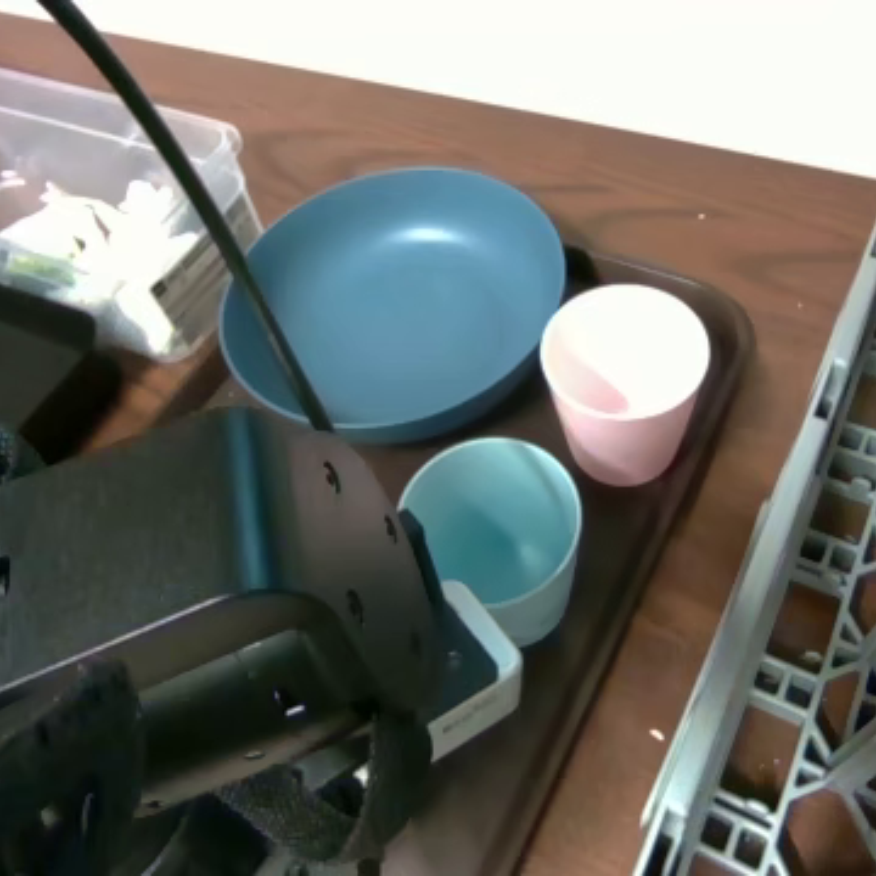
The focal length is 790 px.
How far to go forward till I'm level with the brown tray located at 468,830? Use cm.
16.0 centimetres
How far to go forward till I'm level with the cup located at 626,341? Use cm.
29.9 centimetres
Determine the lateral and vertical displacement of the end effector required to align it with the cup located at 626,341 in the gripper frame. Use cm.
right: 5.3 centimetres; down: 4.8 centimetres
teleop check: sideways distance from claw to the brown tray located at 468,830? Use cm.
left: 2.0 centimetres
